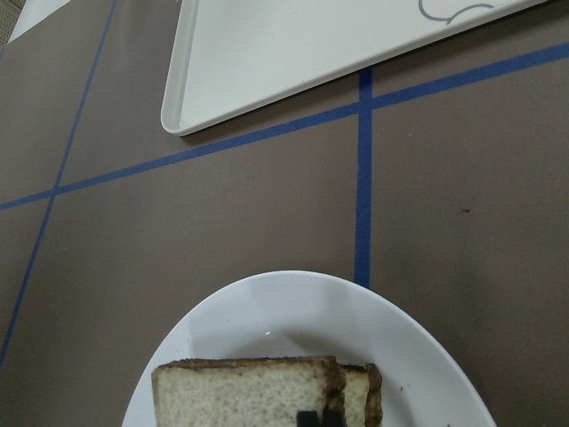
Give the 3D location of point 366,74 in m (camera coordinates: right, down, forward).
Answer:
(0.059, -0.101, 0.301)

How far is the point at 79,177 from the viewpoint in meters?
0.480

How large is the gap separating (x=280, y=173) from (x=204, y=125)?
101 millimetres

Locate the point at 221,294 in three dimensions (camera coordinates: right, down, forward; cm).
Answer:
(-3.9, 5.1, 25.2)

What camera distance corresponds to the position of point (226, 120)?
371 millimetres

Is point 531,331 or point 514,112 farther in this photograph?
point 514,112

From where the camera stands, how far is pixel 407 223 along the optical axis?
9.61 inches

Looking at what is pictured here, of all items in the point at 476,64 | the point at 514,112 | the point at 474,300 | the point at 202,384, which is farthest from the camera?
the point at 476,64

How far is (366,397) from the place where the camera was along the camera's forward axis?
188 mm

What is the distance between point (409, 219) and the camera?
24.5 centimetres

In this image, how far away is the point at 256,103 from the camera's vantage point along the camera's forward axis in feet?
1.113

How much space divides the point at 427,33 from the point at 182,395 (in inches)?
10.16

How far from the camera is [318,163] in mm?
296

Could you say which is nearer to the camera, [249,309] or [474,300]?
[474,300]

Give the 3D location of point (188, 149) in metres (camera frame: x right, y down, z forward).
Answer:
(-0.090, -0.058, 0.385)

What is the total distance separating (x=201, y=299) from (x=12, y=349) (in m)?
0.263

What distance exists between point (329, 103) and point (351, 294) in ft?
0.533

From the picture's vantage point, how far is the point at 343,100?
0.305 meters

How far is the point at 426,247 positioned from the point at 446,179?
0.141 ft

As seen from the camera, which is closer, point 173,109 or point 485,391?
point 485,391

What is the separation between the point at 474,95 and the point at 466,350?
15.0 cm

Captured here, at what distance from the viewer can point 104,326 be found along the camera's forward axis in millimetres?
360

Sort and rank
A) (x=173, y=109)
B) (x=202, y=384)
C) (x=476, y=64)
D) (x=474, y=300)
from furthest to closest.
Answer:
1. (x=173, y=109)
2. (x=476, y=64)
3. (x=474, y=300)
4. (x=202, y=384)
